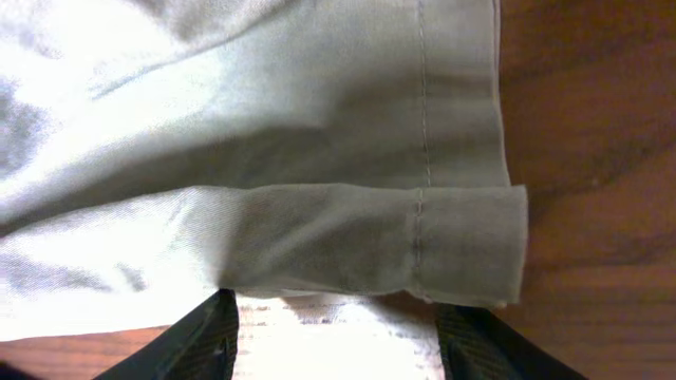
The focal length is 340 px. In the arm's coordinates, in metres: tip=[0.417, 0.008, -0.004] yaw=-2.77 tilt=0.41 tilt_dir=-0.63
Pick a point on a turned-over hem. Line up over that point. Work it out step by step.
Turned-over hem: at (316, 248)
Where the gripper would land: (340, 303)
Error right in the picture ≈ -0.006 m
Error up in the picture ≈ 0.017 m
Picture right, in the arm's axes = (cos(yaw), sin(yaw)) = (cos(-2.77), sin(-2.77)) = (-0.932, -0.363)
Picture up, in the arm's axes = (-sin(yaw), cos(yaw)) = (0.363, -0.932)
Move = error right × picture right + error up × picture up = -0.006 × (-0.932, -0.363) + 0.017 × (0.363, -0.932) = (0.012, -0.014) m
New position = tip + move = (0.417, 0.008) + (0.012, -0.014) = (0.429, -0.006) m
Distance to move = √(0.012² + (-0.014)²) = 0.018 m
Already lined up (within 0.02 m)? 0.018 < 0.02, so yes
